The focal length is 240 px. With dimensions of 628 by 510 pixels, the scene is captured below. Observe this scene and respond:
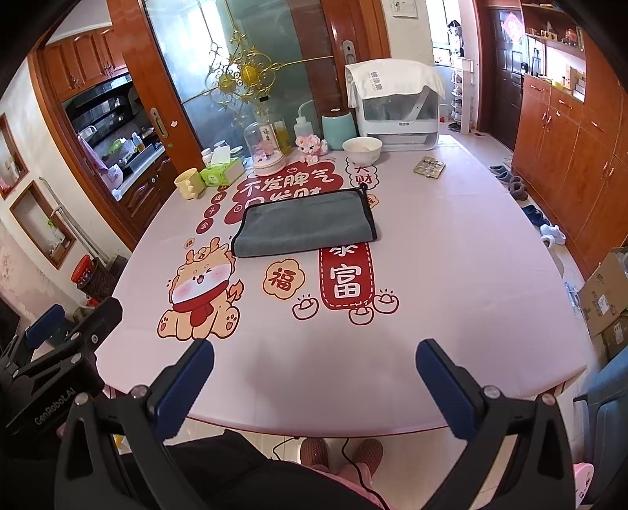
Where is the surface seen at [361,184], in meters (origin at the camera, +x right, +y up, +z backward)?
(0.120, 0.222, -0.586)

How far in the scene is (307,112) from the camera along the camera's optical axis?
0.717 metres

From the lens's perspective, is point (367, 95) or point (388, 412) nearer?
point (388, 412)

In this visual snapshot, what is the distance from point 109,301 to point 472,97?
353.7 cm

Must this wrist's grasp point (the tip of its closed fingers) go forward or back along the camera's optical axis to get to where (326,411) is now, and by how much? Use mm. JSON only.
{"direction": "forward", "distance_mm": 161}

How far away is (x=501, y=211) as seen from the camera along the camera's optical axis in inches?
17.26

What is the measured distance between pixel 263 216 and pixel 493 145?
3.082 m

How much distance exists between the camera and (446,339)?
0.313 metres

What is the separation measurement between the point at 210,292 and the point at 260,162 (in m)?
0.457

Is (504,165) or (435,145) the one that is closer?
(435,145)

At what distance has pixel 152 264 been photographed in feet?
1.884

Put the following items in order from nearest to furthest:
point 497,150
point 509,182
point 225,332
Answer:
point 225,332, point 509,182, point 497,150

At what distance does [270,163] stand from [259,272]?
1.325 feet

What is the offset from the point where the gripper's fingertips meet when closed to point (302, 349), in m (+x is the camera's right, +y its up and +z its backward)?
(-0.020, -0.087, -0.225)

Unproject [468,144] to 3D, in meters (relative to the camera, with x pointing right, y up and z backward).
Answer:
(1.792, 1.461, -2.092)

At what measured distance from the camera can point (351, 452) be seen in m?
0.773

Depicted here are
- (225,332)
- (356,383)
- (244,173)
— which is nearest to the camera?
(356,383)

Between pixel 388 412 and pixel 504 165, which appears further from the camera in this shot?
pixel 504 165

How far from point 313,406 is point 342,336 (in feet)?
0.375

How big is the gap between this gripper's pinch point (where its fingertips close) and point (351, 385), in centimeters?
22.3

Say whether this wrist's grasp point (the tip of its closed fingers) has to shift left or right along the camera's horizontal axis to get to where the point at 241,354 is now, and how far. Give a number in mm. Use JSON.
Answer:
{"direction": "left", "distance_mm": 123}

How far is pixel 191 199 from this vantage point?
755 millimetres

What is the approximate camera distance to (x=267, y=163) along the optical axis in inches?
27.17

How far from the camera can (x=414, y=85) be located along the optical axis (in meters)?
0.472

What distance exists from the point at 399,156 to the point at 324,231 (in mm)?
409

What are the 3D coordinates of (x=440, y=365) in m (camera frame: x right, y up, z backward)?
(0.052, -0.040, -0.084)

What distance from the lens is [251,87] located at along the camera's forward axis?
660mm
